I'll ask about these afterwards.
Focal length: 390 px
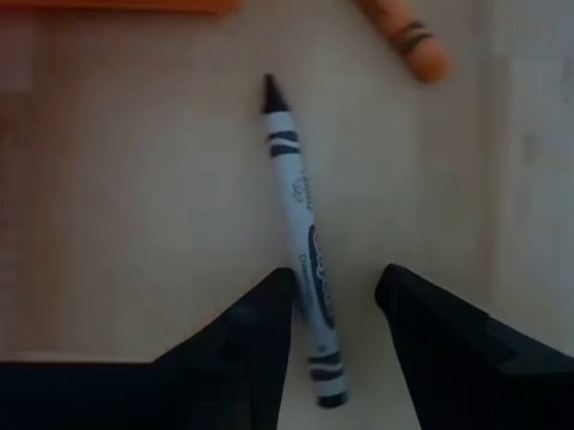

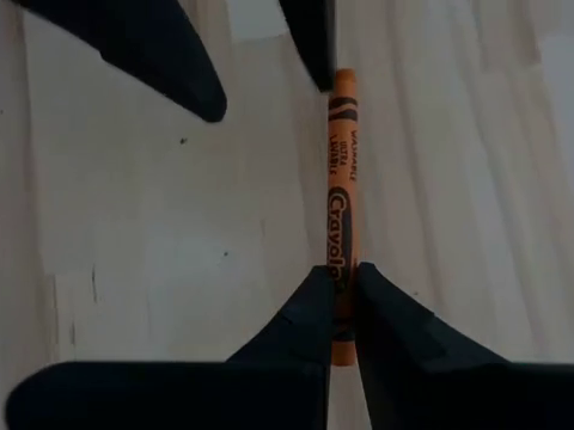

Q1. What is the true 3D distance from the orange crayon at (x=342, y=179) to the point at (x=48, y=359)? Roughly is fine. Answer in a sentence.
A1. The straight-line distance between the orange crayon at (x=342, y=179) and the point at (x=48, y=359) is 145 mm.

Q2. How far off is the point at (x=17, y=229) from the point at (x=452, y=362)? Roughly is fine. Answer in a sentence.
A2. The segment joining the point at (x=452, y=362) and the point at (x=17, y=229) has a length of 181 mm.

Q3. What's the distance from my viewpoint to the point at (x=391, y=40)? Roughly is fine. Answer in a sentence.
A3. The camera sees the point at (x=391, y=40) at a depth of 177 mm.

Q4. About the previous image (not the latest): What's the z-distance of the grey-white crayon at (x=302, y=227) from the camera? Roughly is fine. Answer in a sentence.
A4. The grey-white crayon at (x=302, y=227) is at a depth of 98 mm.

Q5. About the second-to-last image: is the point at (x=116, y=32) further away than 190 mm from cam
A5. Nope.

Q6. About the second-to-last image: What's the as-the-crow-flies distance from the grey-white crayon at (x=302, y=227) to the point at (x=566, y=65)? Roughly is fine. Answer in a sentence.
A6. The point at (x=566, y=65) lies at a distance from the grey-white crayon at (x=302, y=227) of about 80 mm.

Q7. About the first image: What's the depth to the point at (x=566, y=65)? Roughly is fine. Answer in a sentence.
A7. The distance from the camera to the point at (x=566, y=65) is 96 mm.

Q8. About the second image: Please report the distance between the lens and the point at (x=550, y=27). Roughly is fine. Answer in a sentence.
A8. Relative to the camera, the point at (x=550, y=27) sits at a depth of 175 mm.

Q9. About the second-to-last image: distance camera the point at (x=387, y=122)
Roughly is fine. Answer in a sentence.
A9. The point at (x=387, y=122) appears at a camera distance of 100 mm.

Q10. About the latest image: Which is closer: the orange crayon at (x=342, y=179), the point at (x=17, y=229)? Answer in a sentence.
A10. The nearer to the camera, of the orange crayon at (x=342, y=179) and the point at (x=17, y=229), is the orange crayon at (x=342, y=179).

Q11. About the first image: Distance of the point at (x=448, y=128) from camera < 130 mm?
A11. Yep.

